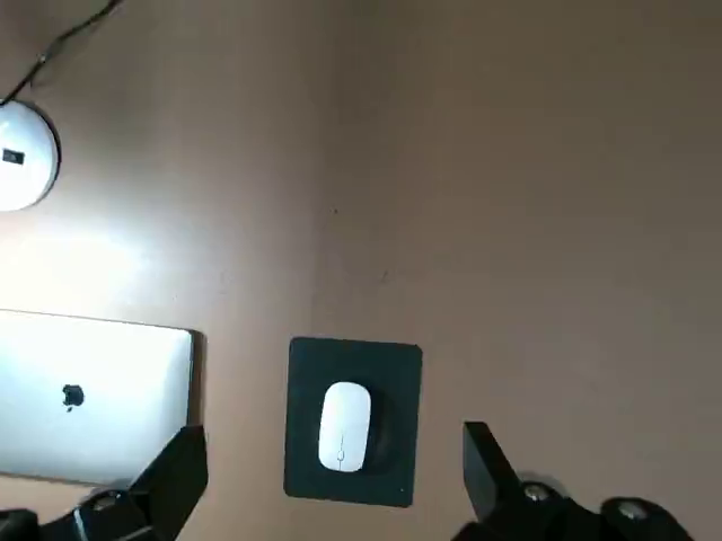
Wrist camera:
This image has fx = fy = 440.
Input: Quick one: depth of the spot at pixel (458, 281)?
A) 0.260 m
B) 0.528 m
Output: B)
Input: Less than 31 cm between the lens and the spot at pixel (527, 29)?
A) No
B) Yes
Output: A)
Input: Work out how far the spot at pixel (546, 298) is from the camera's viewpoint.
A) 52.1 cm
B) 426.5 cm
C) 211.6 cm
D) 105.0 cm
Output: A)
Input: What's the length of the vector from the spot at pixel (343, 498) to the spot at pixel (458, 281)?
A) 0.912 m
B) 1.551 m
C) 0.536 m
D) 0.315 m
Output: D)
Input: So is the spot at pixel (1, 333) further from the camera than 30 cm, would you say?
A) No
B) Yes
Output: B)
